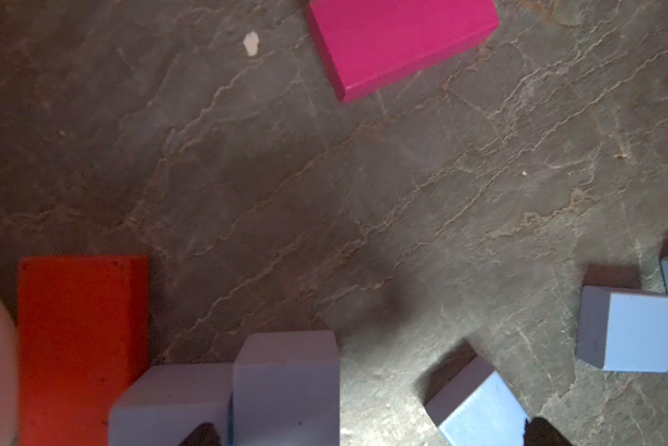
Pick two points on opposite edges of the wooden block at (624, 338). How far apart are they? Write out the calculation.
Real size: about 2.9 cm
Edge pixels: (622, 370), (629, 289)
Apparent size = sqrt((629 - 622)^2 + (370 - 289)^2) = 81 px
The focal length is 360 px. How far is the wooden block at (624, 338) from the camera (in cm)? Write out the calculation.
Depth = focal length * real size / apparent size = 360 * 2.9 / 81 = 12.9 cm
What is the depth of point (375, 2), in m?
0.117
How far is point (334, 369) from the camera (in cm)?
10.4
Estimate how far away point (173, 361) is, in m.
0.123
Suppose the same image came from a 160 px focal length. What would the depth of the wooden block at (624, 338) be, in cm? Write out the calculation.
Depth = focal length * real size / apparent size = 160 * 2.9 / 81 = 5.7 cm
